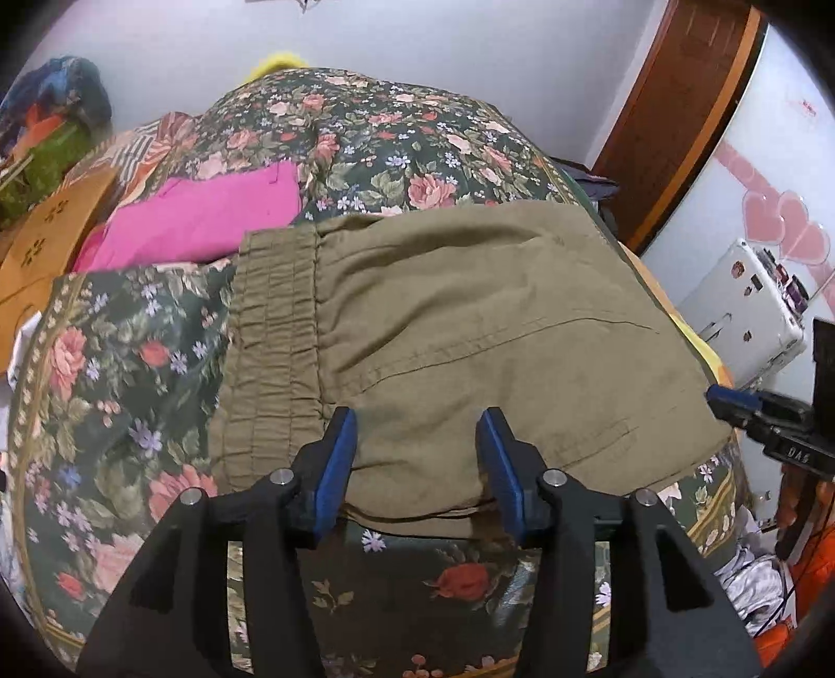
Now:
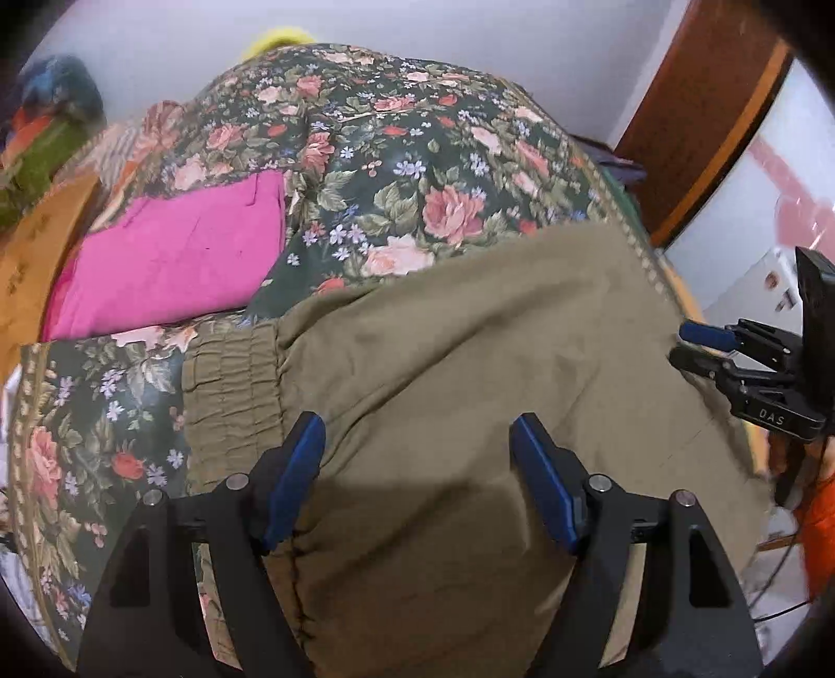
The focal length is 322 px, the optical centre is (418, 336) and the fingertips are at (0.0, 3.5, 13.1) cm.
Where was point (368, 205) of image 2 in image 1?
[366, 184]
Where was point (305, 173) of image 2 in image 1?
[317, 161]
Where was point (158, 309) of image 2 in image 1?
[196, 247]
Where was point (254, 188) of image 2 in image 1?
[276, 171]
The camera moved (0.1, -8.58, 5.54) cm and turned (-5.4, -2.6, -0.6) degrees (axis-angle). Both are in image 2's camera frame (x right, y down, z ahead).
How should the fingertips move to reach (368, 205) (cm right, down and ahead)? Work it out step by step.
Match in image 1: (366, 184)
Lens distortion: too large to triangulate
Estimated depth ~ 25.2 cm
Right of the camera ~ -4.2 cm
Down from the camera ~ -11.0 cm
Offset = (right, down, depth) - fingertips = (-4.2, -11.0, 25.2) - (0.0, 3.5, 13.1) = (-4.2, -14.5, 12.1) cm
Is that point where the fingertips would close? no
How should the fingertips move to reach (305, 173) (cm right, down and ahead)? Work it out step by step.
Match in image 1: (317, 161)
Lens distortion: too large to triangulate
Estimated depth ~ 24.5 cm
Right of the camera ~ -10.0 cm
Down from the camera ~ -14.3 cm
Offset = (right, down, depth) - fingertips = (-10.0, -14.3, 24.5) - (0.0, 3.5, 13.1) = (-10.0, -17.8, 11.4) cm
Is that point where the fingertips would close? no
